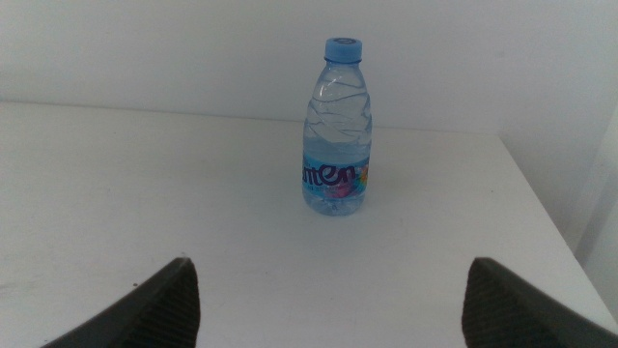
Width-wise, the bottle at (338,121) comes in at 0.06 m.
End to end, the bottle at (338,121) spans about 0.17 m.
